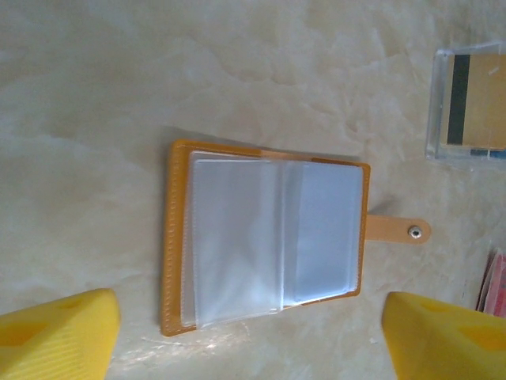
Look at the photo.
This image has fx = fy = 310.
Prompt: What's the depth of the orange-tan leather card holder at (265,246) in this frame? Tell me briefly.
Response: 191 millimeters, roughly.

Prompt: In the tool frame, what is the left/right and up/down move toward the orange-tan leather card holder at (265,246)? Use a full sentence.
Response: It's 9 millimeters right and 41 millimeters down in the gripper's frame.

